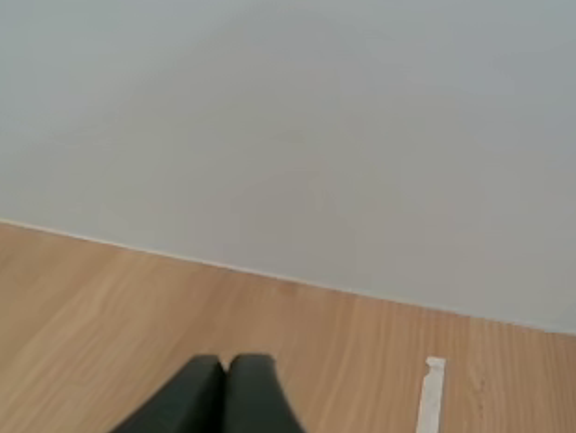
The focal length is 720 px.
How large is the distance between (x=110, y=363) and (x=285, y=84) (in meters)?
0.207

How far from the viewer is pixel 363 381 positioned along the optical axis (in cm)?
44.1

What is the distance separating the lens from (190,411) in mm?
94

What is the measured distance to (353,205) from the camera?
499 millimetres

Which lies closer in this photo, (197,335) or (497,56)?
(497,56)

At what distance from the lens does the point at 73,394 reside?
0.416 meters

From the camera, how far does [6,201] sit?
57.8 centimetres

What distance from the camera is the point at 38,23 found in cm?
49.9

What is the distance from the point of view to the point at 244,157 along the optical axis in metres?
0.505

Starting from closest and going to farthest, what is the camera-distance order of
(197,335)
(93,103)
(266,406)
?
(266,406)
(197,335)
(93,103)

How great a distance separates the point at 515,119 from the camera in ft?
1.453

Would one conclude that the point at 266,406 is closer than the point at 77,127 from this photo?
Yes

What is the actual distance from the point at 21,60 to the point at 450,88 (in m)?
0.302

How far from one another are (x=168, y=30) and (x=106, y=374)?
0.731 feet

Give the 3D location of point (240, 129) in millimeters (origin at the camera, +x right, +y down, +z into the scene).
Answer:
(-32, -60, 495)

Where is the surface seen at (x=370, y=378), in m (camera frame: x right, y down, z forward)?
(0.051, 0.099, 0.445)

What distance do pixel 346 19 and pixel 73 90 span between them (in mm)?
206

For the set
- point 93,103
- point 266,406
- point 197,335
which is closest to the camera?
point 266,406

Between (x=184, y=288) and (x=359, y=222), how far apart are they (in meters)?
0.133

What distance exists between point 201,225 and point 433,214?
0.563 feet

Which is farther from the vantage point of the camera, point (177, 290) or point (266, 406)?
point (177, 290)

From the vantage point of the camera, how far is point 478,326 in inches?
19.77

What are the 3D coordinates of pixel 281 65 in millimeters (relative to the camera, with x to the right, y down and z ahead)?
(-4, -98, 467)
